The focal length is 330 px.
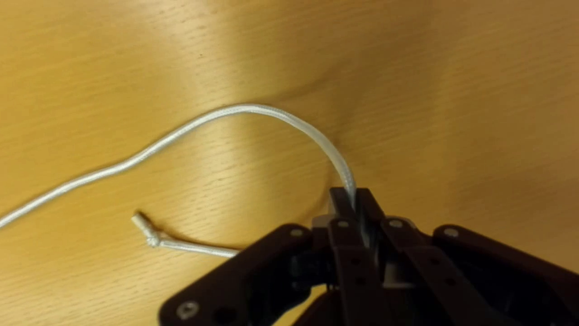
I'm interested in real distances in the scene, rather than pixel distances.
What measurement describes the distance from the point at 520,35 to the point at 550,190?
13.4 cm

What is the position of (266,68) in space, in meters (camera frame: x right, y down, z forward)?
(-0.017, -0.067, 0.231)

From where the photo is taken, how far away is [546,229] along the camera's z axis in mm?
292

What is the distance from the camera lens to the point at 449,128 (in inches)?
10.10

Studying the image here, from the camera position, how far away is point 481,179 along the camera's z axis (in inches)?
10.74

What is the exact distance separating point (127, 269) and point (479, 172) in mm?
298

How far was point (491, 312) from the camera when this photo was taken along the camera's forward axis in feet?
0.25

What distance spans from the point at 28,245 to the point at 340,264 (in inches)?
10.64

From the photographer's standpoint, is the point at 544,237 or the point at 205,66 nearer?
the point at 205,66

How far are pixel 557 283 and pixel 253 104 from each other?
192mm

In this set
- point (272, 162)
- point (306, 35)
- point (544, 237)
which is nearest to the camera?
point (306, 35)

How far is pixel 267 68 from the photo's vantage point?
23.2 cm

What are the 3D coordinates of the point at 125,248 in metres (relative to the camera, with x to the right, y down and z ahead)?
(-0.131, 0.067, 0.265)

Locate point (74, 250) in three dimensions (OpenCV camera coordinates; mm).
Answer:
(-170, 68, 261)

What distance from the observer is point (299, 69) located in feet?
0.77

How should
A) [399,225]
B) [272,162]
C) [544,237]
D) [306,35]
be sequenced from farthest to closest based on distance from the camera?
[544,237] → [272,162] → [306,35] → [399,225]

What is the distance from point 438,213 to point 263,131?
16.3 cm

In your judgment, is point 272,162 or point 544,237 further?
point 544,237

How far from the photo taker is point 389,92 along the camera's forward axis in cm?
24.4

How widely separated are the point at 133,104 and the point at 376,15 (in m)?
0.18

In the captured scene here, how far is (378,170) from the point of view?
0.26 m

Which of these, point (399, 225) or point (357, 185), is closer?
point (399, 225)

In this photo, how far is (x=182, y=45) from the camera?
0.728 feet
